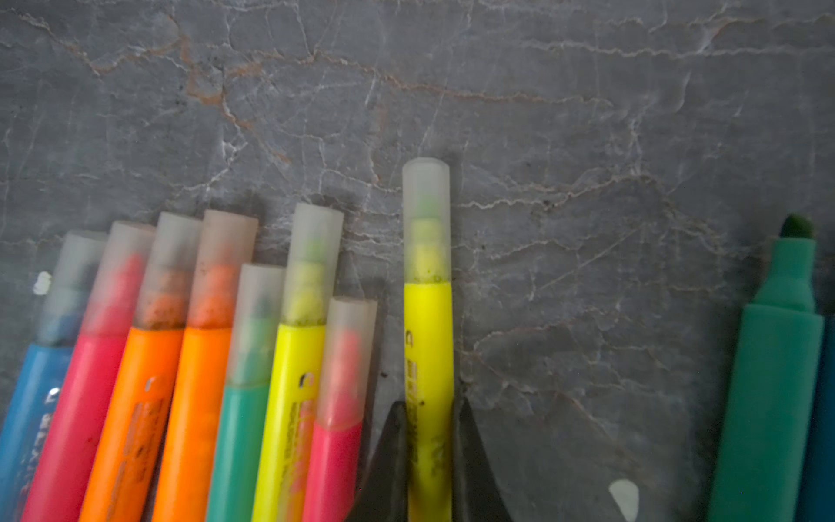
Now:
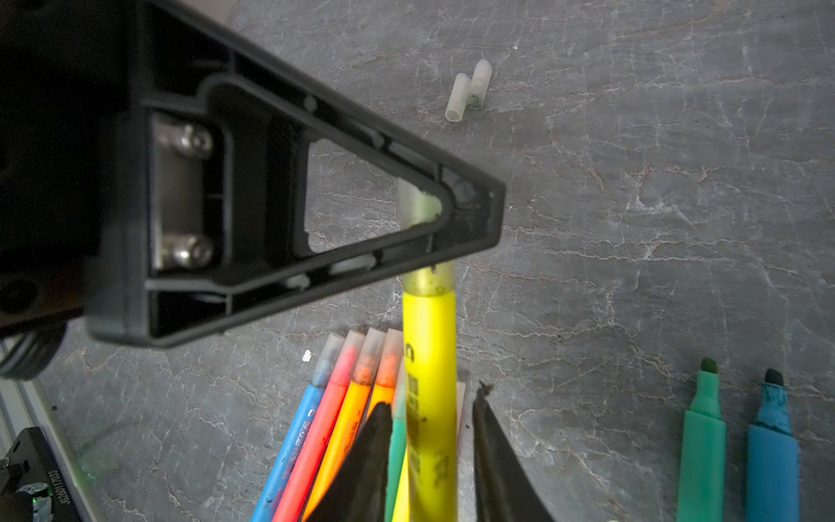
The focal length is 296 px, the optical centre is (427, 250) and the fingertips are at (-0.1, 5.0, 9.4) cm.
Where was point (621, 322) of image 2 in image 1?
[652, 169]
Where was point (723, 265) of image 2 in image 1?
[821, 59]
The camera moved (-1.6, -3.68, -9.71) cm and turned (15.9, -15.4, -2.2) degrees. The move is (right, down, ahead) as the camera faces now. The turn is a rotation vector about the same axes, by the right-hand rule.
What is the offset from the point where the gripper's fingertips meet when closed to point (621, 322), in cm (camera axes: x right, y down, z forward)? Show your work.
Same point in image 1: (652, 169)
Lens distortion: small
Corrected for the turn = (652, 169) rotated by (-15.9, 15.4, 2.2) degrees = (803, 255)
Disparity in x = 803 - 621 = 182 px
Pixels from centre = 803 - 427 = 376 px
Depth = (focal length · move right - pixels from centre · move ahead) / disparity = (296 · (-1.6) - 376 · (-9.71)) / 182 = (-473.6 - (-3650.96)) / 182 = 3177.36 / 182 = 17.5 cm
Right of the camera ≈ 11.4 cm
Down from the camera ≈ 4.0 cm
Offset = (right, down, depth) - fingertips = (11.4, 4.0, 17.5) - (-0.1, 5.0, 9.4) = (11.5, -1.0, 8.1) cm
Between the fingers? no
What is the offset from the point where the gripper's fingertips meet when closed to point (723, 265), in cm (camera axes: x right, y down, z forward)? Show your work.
Same point in image 1: (821, 59)
Lens distortion: small
Corrected for the turn = (821, 59) rotated by (-15.9, 15.4, 2.2) degrees = (1060, 113)
Disparity in x = 1060 - 723 = 337 px
Pixels from centre = 1060 - 427 = 633 px
Depth = (focal length · move right - pixels from centre · move ahead) / disparity = (296 · (-1.6) - 633 · (-9.71)) / 337 = (-473.6 - (-6146.43)) / 337 = 5672.83 / 337 = 16.8 cm
Right of the camera = (x - centre x) · depth / focal length = (723 - 427) · 16.8 / 296 = 16.8 cm
Down from the camera = (y - centre y) · depth / focal length = (265 - 250) · 16.8 / 296 = 0.9 cm
Offset = (right, down, depth) - fingertips = (16.8, 0.9, 16.8) - (-0.1, 5.0, 9.4) = (16.9, -4.1, 7.4) cm
Between the fingers? no
